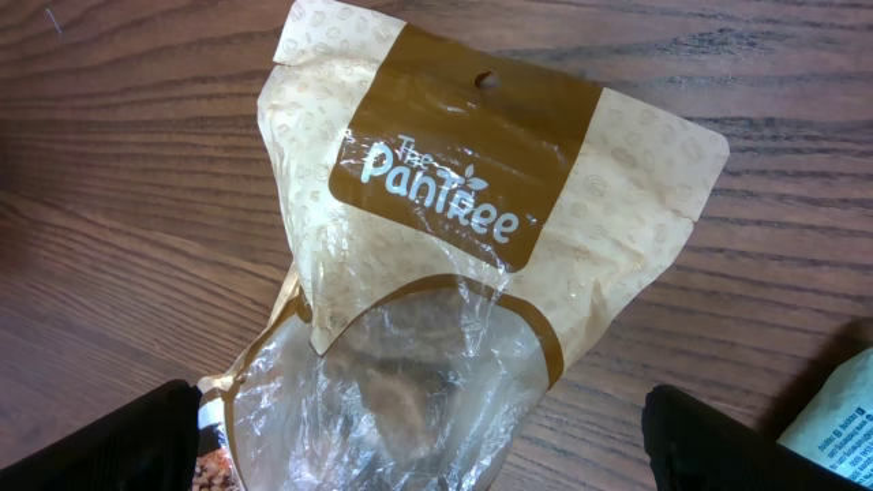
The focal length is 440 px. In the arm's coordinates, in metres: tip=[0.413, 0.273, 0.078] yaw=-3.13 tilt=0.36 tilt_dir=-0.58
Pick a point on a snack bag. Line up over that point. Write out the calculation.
Snack bag: at (495, 188)
Spot straight below the gripper: (484, 309)
Gap right in the picture ~ 0.002 m
Gap up in the picture ~ 0.041 m
Picture right, in the arm's axes = (cos(yaw), sin(yaw)) = (cos(-3.13), sin(-3.13)) = (-1.000, -0.012)
Picture up, in the arm's axes = (-sin(yaw), cos(yaw)) = (0.012, -1.000)
Move = gap right * picture right + gap up * picture up = 0.002 * (-1.000, -0.012) + 0.041 * (0.012, -1.000) = (-0.002, -0.041) m
New position = tip + move = (0.413, 0.273) + (-0.002, -0.041) = (0.411, 0.232) m
Length of the move = sqrt((-0.002)**2 + (-0.041)**2) = 0.041 m
Lined up to begin with (within 0.02 m)? 0.041 >= 0.02, so no
